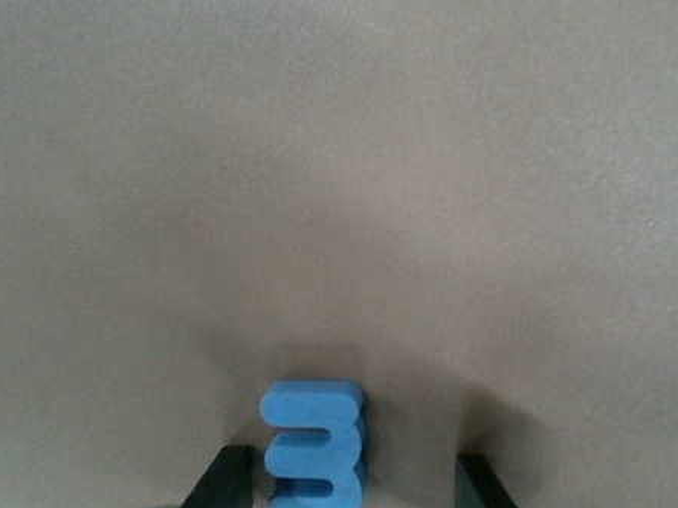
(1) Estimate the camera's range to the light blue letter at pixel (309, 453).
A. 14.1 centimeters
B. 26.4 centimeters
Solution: A. 14.1 centimeters
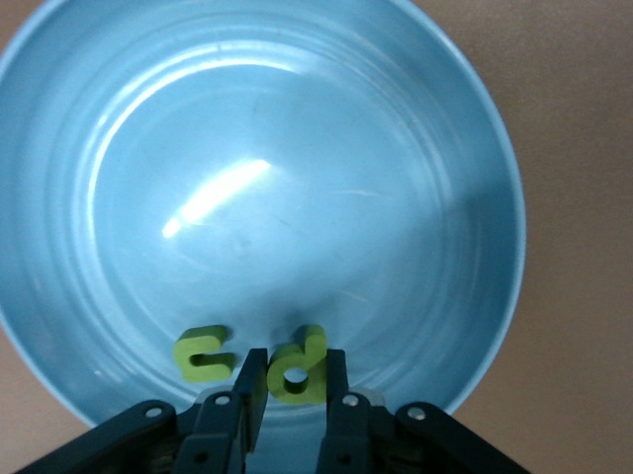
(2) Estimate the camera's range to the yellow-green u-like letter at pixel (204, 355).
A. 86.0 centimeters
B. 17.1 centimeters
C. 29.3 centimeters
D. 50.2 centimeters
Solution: B. 17.1 centimeters
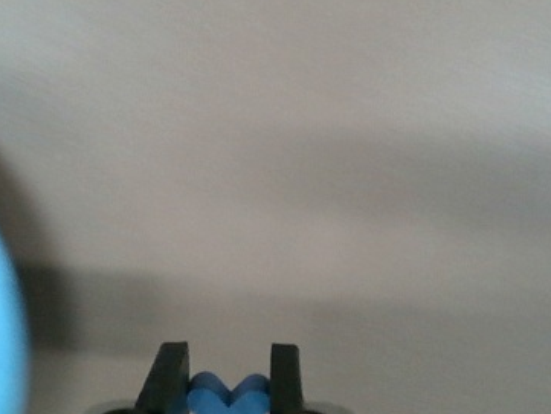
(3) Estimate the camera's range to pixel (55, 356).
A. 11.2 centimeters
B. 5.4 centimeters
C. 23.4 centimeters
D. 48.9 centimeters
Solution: C. 23.4 centimeters
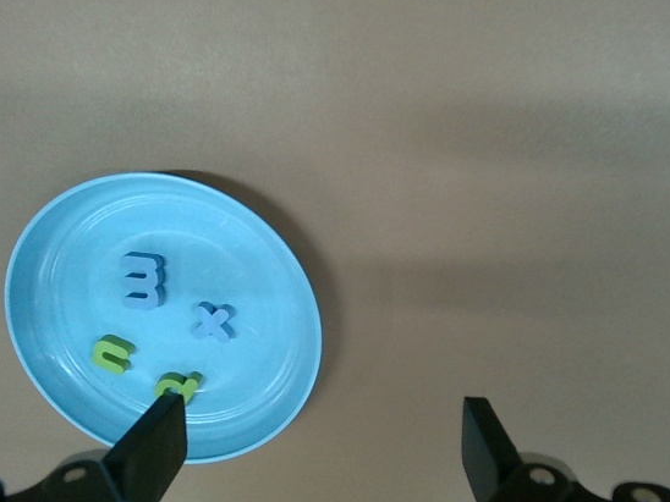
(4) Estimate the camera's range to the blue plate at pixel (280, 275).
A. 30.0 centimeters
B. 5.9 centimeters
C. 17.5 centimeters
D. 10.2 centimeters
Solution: A. 30.0 centimeters
